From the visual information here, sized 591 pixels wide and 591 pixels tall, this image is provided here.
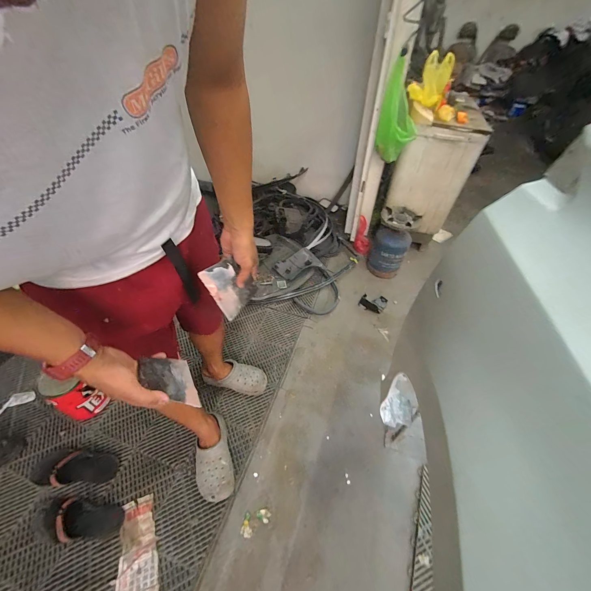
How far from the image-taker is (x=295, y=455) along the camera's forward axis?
1.014m

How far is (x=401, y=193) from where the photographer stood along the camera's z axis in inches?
59.56

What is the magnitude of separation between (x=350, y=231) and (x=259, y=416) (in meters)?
1.257

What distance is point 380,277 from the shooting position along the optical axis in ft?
5.469

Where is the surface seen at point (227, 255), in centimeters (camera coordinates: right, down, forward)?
(-14.5, -8.5, 59.0)

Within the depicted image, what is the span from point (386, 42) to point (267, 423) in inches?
62.34

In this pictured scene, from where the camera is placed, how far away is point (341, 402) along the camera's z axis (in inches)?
46.11

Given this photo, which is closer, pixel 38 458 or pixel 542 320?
pixel 542 320

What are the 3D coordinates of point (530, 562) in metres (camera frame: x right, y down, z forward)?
(0.206, 0.233, 0.240)

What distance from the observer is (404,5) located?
103.2 cm

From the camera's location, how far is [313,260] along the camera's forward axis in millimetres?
1606

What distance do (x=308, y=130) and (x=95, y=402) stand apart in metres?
2.024

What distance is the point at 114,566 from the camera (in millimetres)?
795

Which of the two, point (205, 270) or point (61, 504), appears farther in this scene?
point (61, 504)

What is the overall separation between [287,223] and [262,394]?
109.4 cm

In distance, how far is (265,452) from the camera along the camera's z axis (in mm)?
1003

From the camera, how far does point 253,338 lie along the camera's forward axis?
1346 mm

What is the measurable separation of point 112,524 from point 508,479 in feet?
3.636

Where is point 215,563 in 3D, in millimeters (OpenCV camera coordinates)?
(-232, 781, 801)

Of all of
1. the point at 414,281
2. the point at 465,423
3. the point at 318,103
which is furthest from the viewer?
the point at 318,103

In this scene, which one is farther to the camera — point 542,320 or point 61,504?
point 61,504

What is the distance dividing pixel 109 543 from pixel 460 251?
4.051 feet

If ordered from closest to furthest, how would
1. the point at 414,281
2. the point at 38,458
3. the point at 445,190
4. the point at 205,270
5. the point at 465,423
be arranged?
the point at 465,423, the point at 205,270, the point at 38,458, the point at 445,190, the point at 414,281
